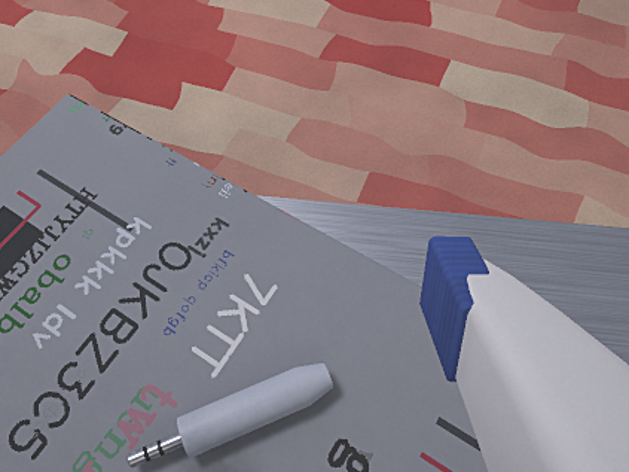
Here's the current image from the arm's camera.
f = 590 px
The distance between the lens and the plug near (241, 413) is 147 millimeters.
Along the camera's viewing axis, point (79, 399) is 158 millimeters out.
The book near (142, 344) is at a depth of 164 millimeters.
The camera sees point (119, 73) at a depth of 248 millimeters.
The distance of point (211, 81) from the book near (142, 344) is about 125 millimeters.
Point (186, 40) sits 256 millimeters from the camera.
